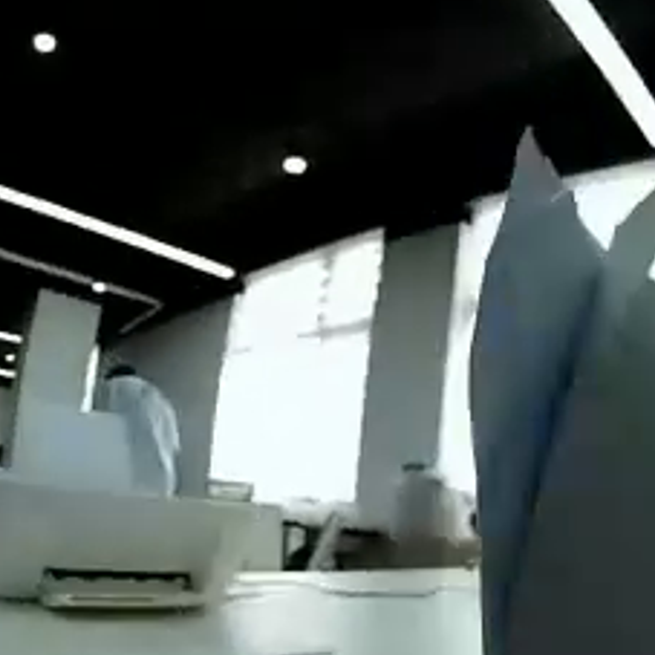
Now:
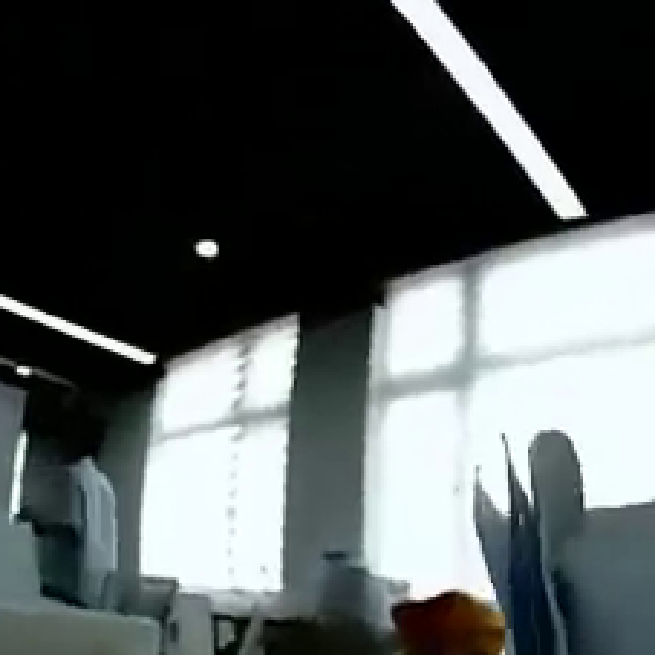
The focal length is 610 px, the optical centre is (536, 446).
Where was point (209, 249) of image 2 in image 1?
[296, 165]
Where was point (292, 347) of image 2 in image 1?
[376, 262]
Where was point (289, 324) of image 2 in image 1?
[374, 239]
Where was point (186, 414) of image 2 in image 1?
[263, 328]
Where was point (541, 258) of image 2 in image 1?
[632, 182]
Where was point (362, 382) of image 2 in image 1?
[446, 299]
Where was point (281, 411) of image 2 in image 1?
[362, 325]
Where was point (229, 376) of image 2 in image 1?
[310, 290]
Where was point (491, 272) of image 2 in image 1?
[580, 195]
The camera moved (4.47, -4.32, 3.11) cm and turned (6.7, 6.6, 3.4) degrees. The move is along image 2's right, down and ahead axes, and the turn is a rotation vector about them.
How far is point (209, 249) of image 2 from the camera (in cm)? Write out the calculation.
Match in image 1: (296, 165)
Lens distortion: too large to triangulate
Estimated depth ~ 267.1 cm
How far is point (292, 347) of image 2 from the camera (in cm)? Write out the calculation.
Match in image 1: (376, 262)
Lens distortion: too large to triangulate
Estimated depth ~ 358.7 cm
